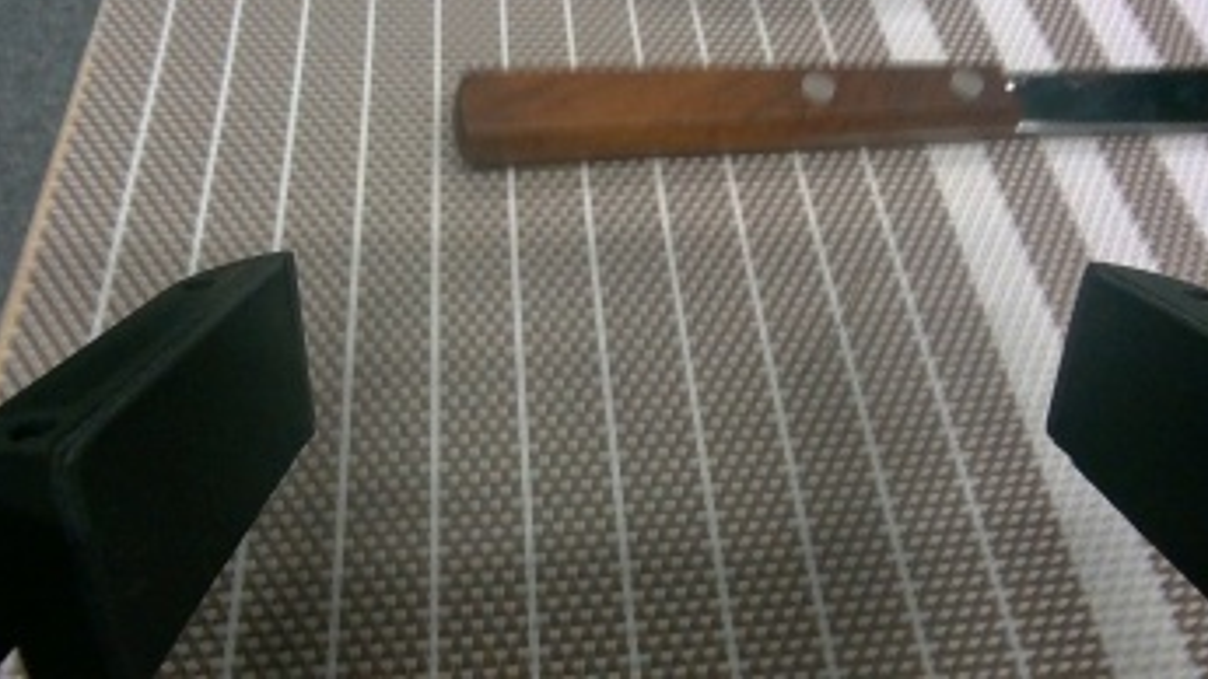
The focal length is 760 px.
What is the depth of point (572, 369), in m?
0.12
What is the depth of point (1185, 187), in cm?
13.8
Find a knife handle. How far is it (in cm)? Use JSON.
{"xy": [726, 106], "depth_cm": 13.1}
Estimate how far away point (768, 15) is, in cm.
15.3
